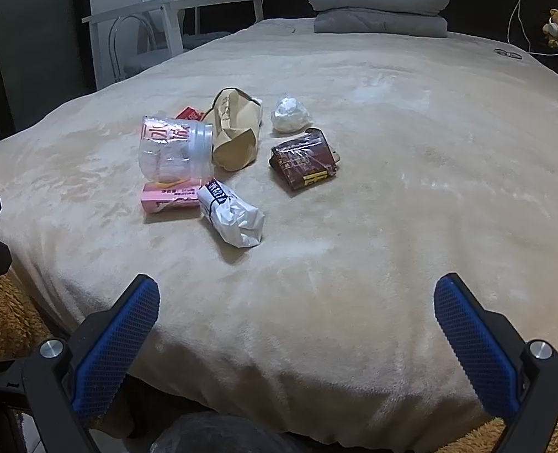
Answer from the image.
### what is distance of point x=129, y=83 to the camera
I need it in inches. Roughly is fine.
It's about 30 inches away.

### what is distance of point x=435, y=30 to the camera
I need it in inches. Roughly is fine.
It's about 48 inches away.

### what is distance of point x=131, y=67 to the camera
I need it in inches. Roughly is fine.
It's about 58 inches away.

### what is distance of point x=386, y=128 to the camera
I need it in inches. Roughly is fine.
It's about 17 inches away.

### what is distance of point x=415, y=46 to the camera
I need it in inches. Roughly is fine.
It's about 42 inches away.

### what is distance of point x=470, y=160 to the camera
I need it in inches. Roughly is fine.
It's about 15 inches away.

